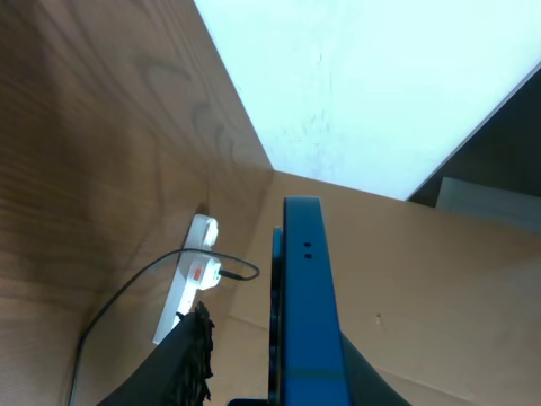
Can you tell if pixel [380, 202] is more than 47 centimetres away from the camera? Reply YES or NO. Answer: YES
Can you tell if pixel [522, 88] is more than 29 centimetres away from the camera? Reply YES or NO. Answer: YES
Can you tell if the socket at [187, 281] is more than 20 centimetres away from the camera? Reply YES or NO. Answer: YES
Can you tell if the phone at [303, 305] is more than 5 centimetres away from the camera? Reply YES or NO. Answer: YES
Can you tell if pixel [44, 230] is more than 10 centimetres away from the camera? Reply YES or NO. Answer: YES
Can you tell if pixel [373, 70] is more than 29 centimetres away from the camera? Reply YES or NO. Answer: YES
